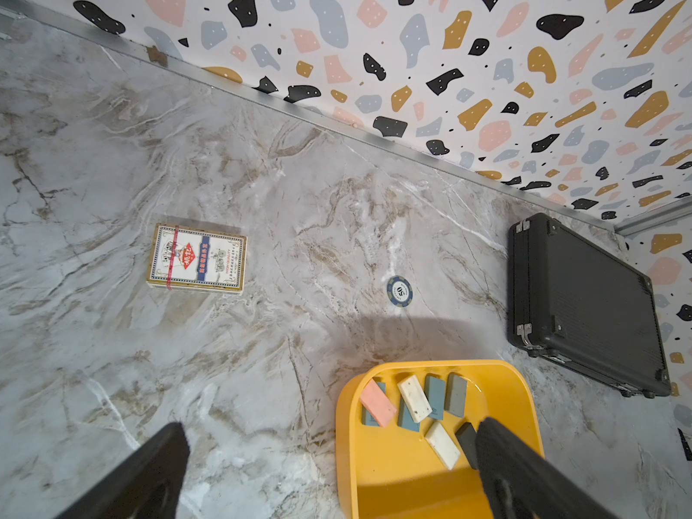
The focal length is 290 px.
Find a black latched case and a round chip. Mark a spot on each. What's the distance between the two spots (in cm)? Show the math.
Black latched case: pixel (583, 314), depth: about 43.5 cm
Round chip: pixel (398, 287), depth: about 39.6 cm
Offset in the image plane: about 28.8 cm
Depth offset = 43.5 - 39.6 = 3.9 cm
Total distance = sqrt(offset in the image plane^2 + depth offset^2) = sqrt(28.8^2 + 3.9^2) = 29.1 cm
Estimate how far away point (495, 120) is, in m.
0.456
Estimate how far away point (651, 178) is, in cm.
55.6
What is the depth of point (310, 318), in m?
0.341
